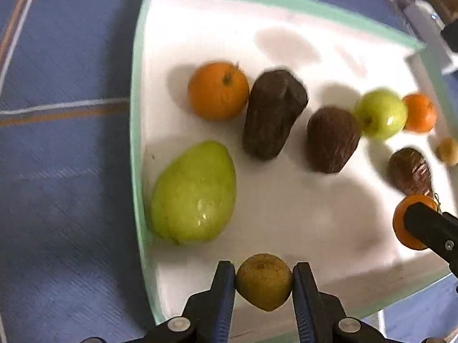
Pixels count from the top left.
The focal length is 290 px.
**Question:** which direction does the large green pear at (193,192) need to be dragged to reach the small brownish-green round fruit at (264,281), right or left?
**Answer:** right

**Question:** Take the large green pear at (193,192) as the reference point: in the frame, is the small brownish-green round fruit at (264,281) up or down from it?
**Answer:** down

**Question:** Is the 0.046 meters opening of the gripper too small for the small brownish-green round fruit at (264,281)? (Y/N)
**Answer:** N

